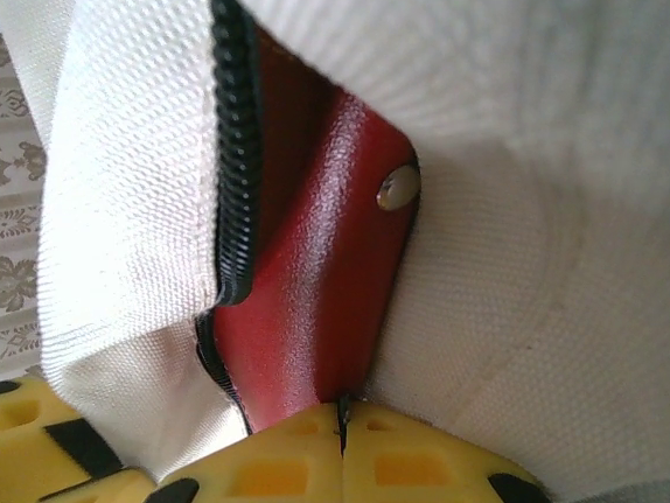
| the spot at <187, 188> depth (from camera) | 66 mm. |
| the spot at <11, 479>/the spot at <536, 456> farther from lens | The spot at <11, 479>. |
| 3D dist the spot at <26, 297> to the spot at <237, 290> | 612 mm. |
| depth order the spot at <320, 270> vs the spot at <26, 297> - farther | The spot at <26, 297>. |
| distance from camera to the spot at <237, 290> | 73 mm. |
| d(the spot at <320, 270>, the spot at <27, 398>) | 108 mm. |
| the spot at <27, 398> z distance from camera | 126 mm. |
